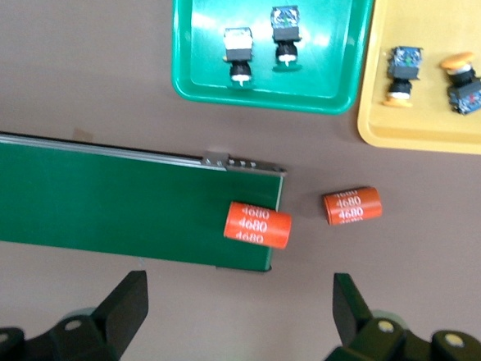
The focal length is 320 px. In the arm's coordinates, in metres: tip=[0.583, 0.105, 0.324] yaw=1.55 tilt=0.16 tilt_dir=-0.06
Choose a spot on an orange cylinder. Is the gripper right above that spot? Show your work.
Orange cylinder: pixel (250, 223)
Going straight down, the gripper lands at: (256, 145)
Gap right in the picture ≈ -0.007 m
Gap up in the picture ≈ -0.084 m
Picture right, in the arm's axes = (cos(yaw), sin(yaw)) = (cos(1.55), sin(1.55)) = (0.021, 1.000)
Picture up, in the arm's axes = (-sin(yaw), cos(yaw)) = (-1.000, 0.021)
Move = gap right × picture right + gap up × picture up = -0.007 × (0.021, 1.000) + (-0.084) × (-1.000, 0.021) = (0.084, -0.009) m
Goal = tip + move = (0.583, 0.105) + (0.084, -0.009) = (0.667, 0.096) m
Length of the move = √(0.084² + (-0.009)²) = 0.084 m
Lined up (within 0.02 m)? 0.084 ≥ 0.02, so no
